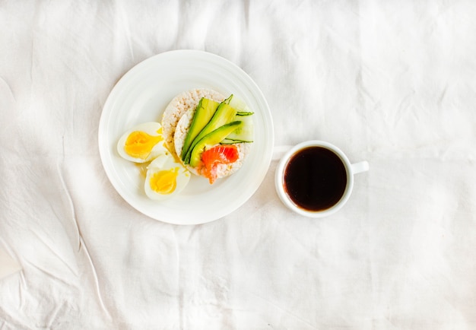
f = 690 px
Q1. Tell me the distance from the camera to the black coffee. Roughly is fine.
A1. 80 cm.

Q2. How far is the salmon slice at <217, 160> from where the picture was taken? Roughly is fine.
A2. 79 cm.

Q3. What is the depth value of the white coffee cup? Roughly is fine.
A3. 80 cm.

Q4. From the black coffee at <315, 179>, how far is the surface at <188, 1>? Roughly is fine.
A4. 27 cm.

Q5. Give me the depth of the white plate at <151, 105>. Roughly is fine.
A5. 82 cm.

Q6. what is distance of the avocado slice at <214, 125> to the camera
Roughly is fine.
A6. 79 cm.

